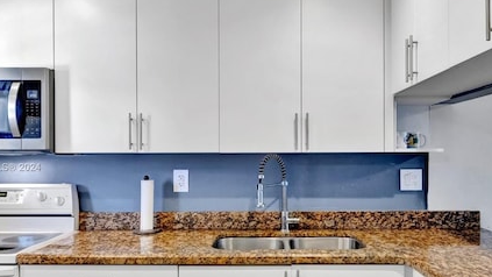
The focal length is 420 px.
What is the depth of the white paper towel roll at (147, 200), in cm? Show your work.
Edges: (147, 174), (146, 233)
True size ≈ 30.8 cm
Size in the image = √((147 - 146)² + (233 - 174)²) = 59 px
Depth = focal length × true size / size in the image = 420 × 30.8 / 59 = 219.3 cm
